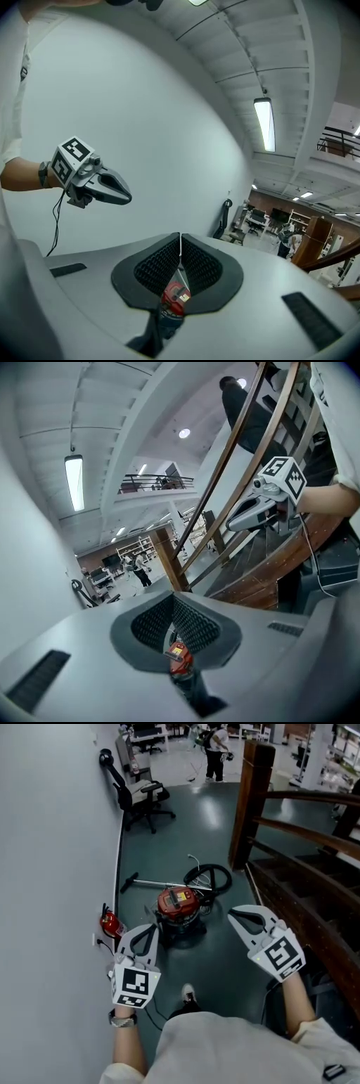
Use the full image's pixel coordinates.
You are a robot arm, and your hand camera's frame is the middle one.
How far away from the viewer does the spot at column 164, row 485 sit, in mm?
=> 4671 mm
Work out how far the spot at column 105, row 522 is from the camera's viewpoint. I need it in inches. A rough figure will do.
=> 123 in
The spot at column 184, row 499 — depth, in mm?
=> 4910 mm
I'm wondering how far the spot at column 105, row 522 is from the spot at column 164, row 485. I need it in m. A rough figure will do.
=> 3.04 m
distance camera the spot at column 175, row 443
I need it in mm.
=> 4193 mm
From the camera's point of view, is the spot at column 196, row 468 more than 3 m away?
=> yes
